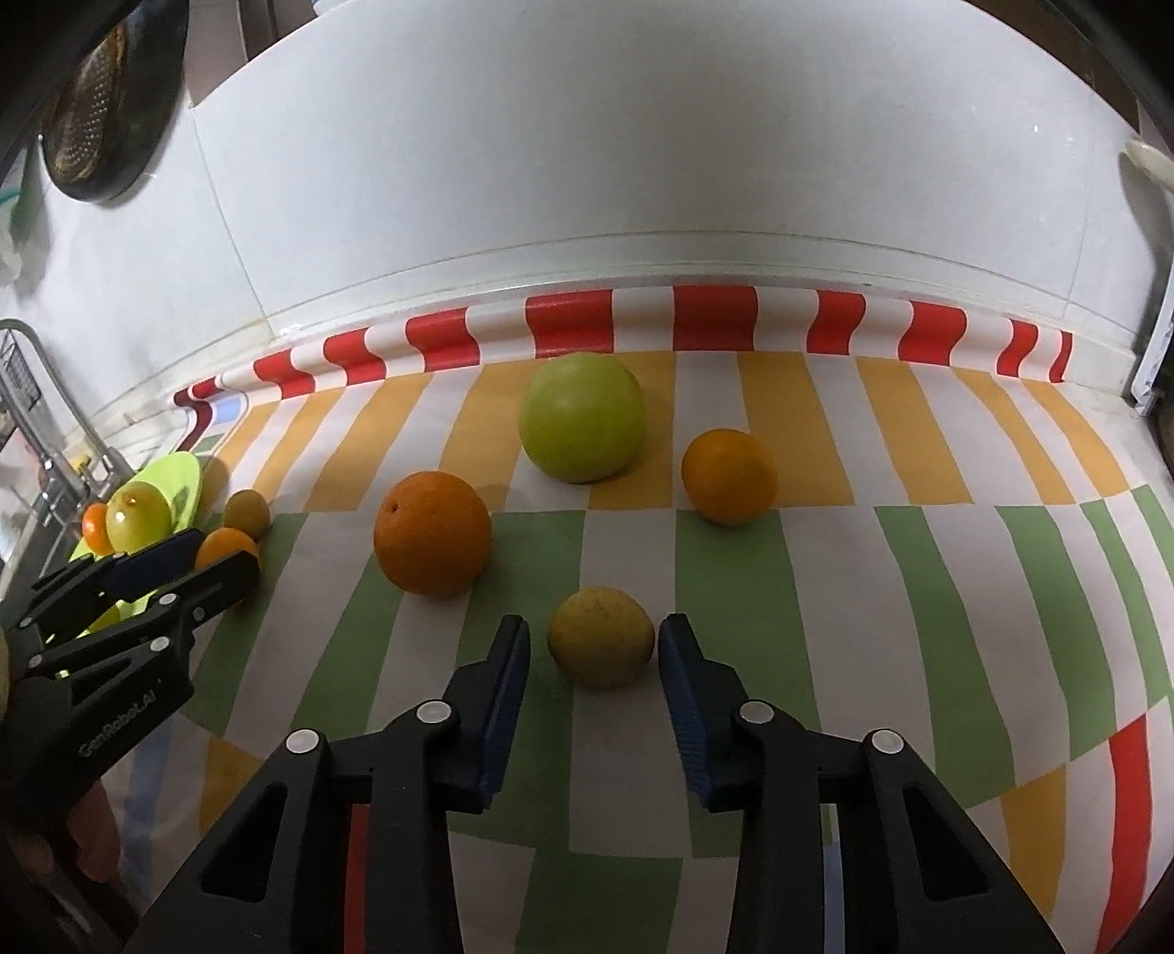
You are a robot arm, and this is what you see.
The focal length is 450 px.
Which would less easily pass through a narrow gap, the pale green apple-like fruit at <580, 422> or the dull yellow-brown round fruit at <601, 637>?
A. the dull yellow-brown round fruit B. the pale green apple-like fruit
B
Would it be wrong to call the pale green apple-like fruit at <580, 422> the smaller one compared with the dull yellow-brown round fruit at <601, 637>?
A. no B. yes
B
